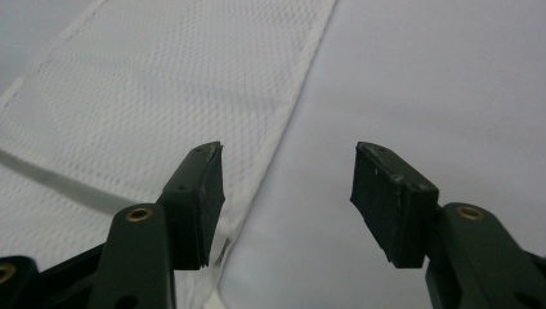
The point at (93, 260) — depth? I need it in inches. 2.6
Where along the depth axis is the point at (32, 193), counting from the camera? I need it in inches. 8.2
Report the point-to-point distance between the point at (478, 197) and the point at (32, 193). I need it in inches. 11.7
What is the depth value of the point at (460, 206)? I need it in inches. 2.8
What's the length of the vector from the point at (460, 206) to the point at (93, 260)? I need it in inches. 3.6
